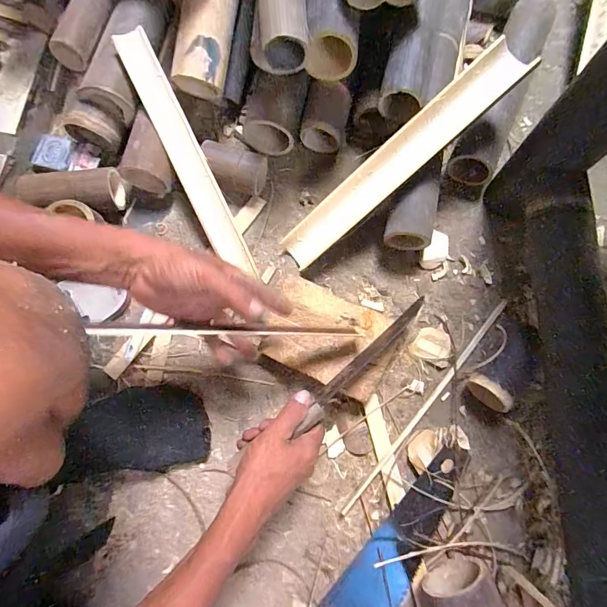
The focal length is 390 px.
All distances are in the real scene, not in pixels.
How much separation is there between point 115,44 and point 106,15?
2.43 inches

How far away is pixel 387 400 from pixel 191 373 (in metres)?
0.270

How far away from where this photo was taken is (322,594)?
467mm

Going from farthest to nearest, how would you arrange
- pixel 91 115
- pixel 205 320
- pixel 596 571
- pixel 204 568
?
pixel 91 115 > pixel 596 571 > pixel 205 320 > pixel 204 568

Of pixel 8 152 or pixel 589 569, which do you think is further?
pixel 8 152

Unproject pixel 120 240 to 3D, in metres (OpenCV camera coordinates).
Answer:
(-0.167, -0.057, 0.352)

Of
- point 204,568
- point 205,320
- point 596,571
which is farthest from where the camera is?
point 596,571

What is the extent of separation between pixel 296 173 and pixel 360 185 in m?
0.122

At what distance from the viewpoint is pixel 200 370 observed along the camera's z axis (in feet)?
1.754

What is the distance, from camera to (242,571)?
0.479m

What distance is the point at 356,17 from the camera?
44.8 cm

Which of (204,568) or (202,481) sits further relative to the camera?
(202,481)

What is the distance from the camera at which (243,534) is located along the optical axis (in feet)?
1.160

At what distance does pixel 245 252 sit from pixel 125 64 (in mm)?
307

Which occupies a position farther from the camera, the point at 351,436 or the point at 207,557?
the point at 351,436

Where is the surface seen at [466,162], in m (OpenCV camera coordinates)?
(0.232, -0.201, 0.551)

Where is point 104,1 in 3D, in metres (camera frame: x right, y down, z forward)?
(-0.281, -0.426, 0.546)

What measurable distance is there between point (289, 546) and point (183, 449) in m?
0.179

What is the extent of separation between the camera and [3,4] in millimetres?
566

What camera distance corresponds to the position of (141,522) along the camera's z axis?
492mm

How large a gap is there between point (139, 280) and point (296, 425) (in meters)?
0.223

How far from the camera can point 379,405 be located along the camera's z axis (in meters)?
0.522

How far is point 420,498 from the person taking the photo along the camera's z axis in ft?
1.585
